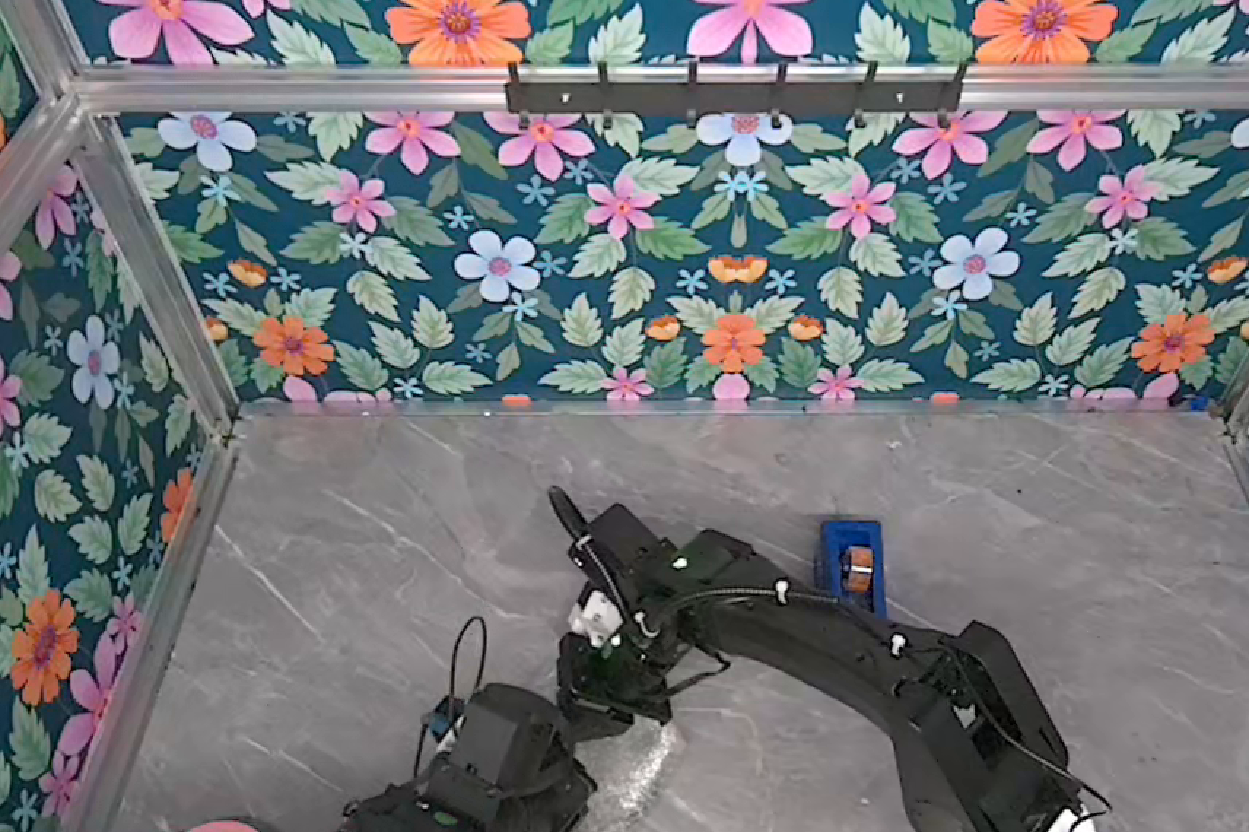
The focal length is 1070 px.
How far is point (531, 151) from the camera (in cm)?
101.8
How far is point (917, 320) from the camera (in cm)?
117.9
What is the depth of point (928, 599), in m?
1.069
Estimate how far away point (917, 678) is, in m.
0.643
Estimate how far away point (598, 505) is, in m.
1.143
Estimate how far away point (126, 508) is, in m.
1.087
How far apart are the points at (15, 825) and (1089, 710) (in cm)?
94.9
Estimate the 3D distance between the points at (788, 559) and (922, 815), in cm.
47.1
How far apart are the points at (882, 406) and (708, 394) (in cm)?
20.5
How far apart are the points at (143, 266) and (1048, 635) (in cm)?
97.2
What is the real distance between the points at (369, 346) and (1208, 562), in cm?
92.4
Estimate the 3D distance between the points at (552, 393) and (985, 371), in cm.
50.4
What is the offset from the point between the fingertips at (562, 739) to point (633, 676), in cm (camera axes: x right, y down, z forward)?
6.8, -7.1, -9.1
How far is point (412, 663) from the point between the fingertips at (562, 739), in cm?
17.4
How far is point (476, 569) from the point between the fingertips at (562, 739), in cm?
21.9
